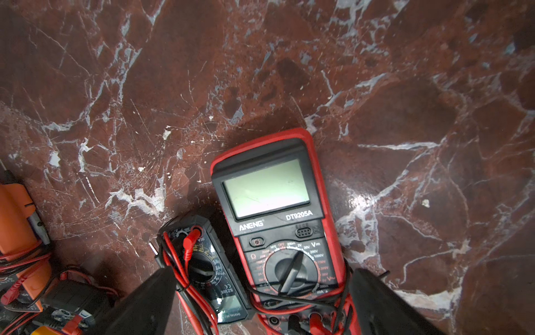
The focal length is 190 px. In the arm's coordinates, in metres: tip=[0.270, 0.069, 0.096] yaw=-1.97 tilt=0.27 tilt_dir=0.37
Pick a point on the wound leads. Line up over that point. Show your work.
Wound leads: at (289, 306)
Going straight down, the gripper lands at: (276, 215)
Gap right in the picture ≈ 0.014 m
Gap up in the picture ≈ -0.075 m
Picture right, in the arm's axes = (cos(yaw), sin(yaw)) = (cos(-1.97), sin(-1.97)) = (-0.389, -0.921)
Picture up, in the arm's axes = (-sin(yaw), cos(yaw)) = (0.921, -0.389)
Move = gap right × picture right + gap up × picture up = 0.014 × (-0.389, -0.921) + (-0.075) × (0.921, -0.389) = (-0.075, 0.016) m
New position = tip + move = (0.270, 0.069) + (-0.075, 0.016) = (0.195, 0.085) m
Length of the move = √((-0.075)² + 0.016²) = 0.077 m
Lined up before moving (within 0.02 m)? 0.077 ≥ 0.02, so no
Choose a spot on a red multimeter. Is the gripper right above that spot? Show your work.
Red multimeter: at (278, 232)
Going straight down, the gripper lands at: (276, 215)
Gap right in the picture ≈ 0.002 m
Gap up in the picture ≈ -0.014 m
Picture right, in the arm's axes = (cos(yaw), sin(yaw)) = (cos(-1.97), sin(-1.97)) = (-0.389, -0.921)
Picture up, in the arm's axes = (-sin(yaw), cos(yaw)) = (0.921, -0.389)
Move = gap right × picture right + gap up × picture up = 0.002 × (-0.389, -0.921) + (-0.014) × (0.921, -0.389) = (-0.014, 0.004) m
New position = tip + move = (0.270, 0.069) + (-0.014, 0.004) = (0.256, 0.073) m
Length of the move = √((-0.014)² + 0.004²) = 0.015 m
Lined up (within 0.02 m)? 0.015 < 0.02, so yes
